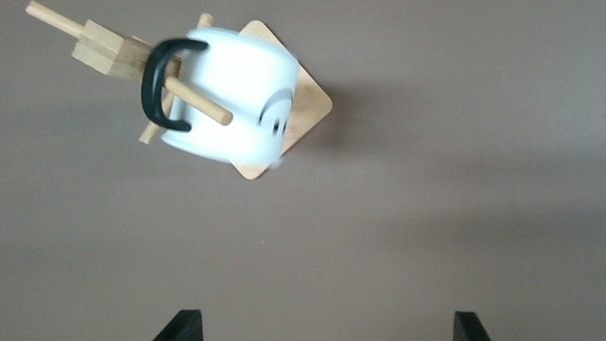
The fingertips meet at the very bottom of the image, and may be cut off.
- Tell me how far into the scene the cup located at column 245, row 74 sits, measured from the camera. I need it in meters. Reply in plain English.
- The cup is at a depth of 0.30 m.
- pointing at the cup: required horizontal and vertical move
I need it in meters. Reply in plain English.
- For a straight-on approach to the cup, shift the end effector 0.07 m to the left and 0.12 m up.
